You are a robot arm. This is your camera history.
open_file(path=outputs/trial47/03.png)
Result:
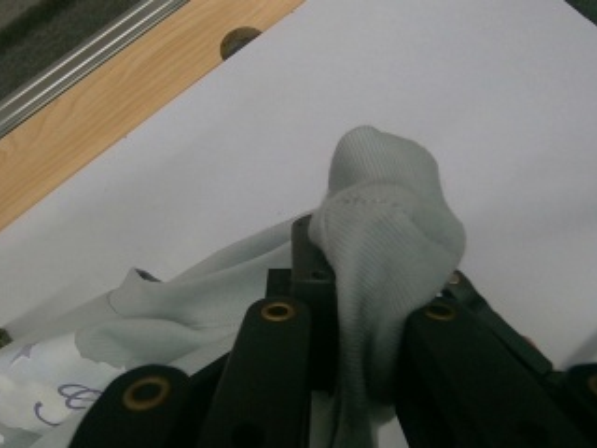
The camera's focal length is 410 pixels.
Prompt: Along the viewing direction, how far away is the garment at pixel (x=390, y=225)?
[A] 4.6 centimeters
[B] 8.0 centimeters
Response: B

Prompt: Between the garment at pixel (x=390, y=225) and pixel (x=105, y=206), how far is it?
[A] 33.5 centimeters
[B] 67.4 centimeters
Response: A

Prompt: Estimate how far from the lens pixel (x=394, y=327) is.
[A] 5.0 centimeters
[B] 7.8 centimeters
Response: B

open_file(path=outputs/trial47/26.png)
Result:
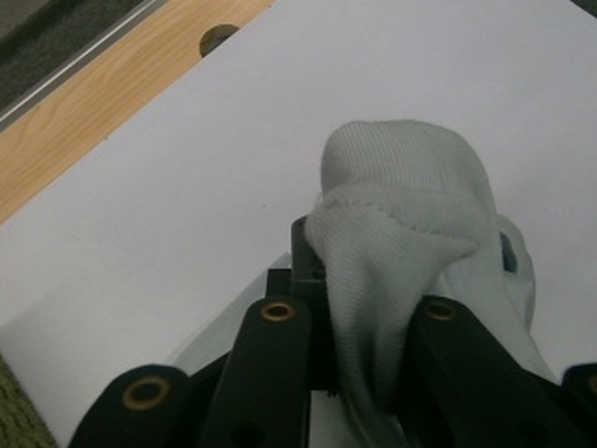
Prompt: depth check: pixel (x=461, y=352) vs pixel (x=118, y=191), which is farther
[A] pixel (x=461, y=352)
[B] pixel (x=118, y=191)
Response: B

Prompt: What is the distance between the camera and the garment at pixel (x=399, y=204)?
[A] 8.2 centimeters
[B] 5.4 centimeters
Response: A

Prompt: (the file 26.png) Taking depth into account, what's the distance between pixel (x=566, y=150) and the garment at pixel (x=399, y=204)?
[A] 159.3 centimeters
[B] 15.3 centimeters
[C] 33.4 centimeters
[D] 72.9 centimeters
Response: C

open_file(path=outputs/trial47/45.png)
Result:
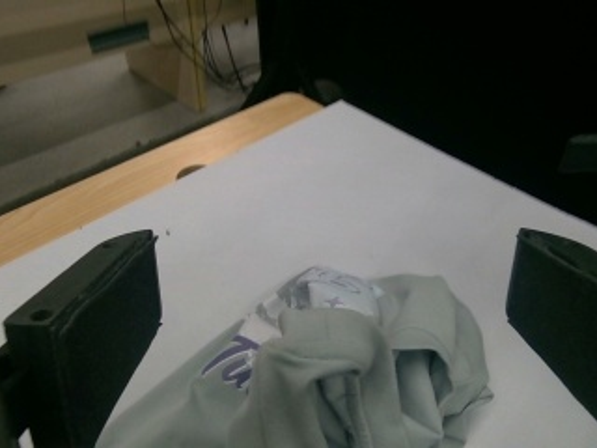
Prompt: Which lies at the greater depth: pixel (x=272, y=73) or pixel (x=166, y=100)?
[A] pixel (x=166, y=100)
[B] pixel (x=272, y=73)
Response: A

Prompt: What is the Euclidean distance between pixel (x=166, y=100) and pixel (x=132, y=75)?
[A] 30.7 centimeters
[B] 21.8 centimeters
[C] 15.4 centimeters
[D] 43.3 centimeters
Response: A

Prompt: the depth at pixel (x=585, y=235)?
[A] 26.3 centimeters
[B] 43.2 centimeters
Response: B

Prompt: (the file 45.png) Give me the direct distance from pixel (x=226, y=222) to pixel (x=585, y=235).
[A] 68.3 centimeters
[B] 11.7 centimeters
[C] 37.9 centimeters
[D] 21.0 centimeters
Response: C

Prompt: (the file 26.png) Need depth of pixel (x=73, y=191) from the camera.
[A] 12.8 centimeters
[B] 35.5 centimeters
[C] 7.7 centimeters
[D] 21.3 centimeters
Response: B

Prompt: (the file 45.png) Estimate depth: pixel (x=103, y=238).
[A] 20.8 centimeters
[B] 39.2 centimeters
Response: B

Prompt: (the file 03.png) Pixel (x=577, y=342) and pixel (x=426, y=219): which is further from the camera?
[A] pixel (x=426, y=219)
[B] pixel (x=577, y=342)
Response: B

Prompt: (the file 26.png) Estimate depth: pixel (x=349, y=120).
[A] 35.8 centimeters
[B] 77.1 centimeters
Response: A

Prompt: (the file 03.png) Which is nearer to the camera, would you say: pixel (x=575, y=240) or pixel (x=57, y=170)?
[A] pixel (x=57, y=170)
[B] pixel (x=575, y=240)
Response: B

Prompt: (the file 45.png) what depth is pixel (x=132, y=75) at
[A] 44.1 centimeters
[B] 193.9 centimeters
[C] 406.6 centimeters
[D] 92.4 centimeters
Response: B

